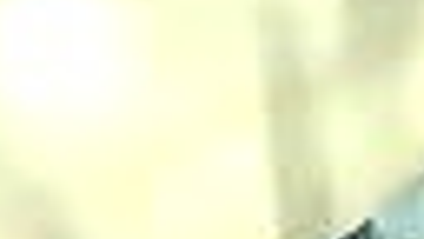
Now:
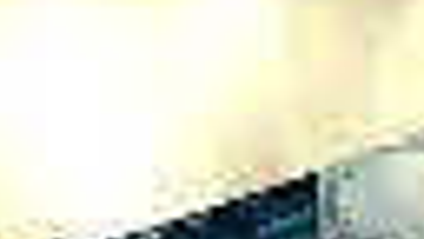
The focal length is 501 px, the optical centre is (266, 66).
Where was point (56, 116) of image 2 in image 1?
out of view
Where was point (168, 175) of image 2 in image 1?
out of view
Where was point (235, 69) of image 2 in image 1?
[287, 173]
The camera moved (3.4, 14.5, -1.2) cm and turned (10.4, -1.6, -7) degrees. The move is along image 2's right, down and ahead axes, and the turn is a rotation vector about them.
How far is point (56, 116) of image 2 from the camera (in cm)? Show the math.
In image 1: out of view, so can't triangulate
Depth ~ 28.5 cm
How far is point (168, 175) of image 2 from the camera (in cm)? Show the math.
In image 1: out of view, so can't triangulate
Depth ~ 33.8 cm
